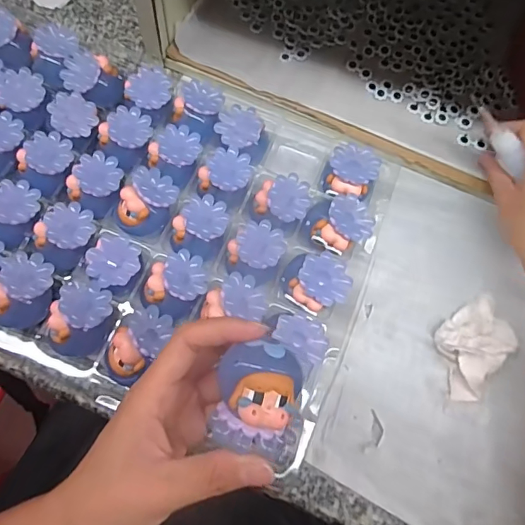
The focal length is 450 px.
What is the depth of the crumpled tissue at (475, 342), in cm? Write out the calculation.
Edge pixels: (448, 389), (518, 341)
Real size ≈ 6.3 cm
Size in the image = √((518 − 448)² + (389 − 341)²) = 85 px
Depth = focal length × real size ÷ size in the image = 450 × 6.3 ÷ 85 = 33.4 cm
